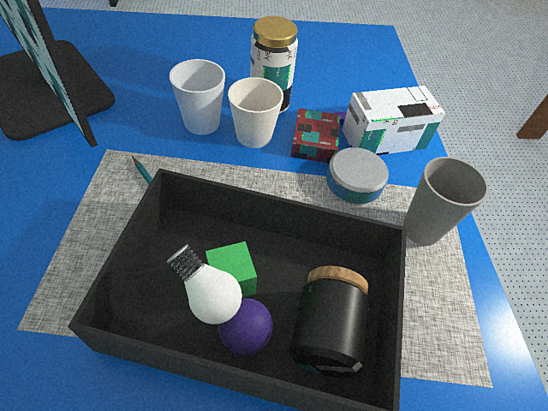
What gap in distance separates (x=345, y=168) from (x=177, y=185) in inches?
9.10

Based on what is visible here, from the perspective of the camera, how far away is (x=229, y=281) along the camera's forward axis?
36.5 centimetres

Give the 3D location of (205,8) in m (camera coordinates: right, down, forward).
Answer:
(-0.455, -1.313, 2.579)

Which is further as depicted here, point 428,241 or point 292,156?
point 292,156

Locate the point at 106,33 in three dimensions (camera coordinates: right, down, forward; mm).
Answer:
(-328, -336, 757)

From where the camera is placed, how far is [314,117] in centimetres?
60.8

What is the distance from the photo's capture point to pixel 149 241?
47.7 centimetres

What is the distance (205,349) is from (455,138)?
76.65 inches

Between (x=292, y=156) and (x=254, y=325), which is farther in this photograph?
(x=292, y=156)

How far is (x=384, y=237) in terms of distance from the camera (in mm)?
458

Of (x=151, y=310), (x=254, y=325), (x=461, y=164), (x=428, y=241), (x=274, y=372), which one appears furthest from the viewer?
(x=428, y=241)

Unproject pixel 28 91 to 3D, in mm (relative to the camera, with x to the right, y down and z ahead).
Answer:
(-398, -186, 627)

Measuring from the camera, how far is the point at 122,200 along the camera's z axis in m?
0.53

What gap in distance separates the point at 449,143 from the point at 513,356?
67.98 inches

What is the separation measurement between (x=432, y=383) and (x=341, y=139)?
0.37m

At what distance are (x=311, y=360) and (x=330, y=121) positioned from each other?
1.215 feet

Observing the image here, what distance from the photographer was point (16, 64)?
0.66m

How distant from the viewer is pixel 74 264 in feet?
1.52

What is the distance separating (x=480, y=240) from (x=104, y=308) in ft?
1.58

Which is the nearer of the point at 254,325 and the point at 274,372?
the point at 254,325

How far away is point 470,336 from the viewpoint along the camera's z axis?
0.45 metres

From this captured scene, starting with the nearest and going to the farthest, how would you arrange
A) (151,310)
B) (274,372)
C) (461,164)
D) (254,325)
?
(254,325), (274,372), (151,310), (461,164)

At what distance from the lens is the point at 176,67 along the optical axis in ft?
1.85
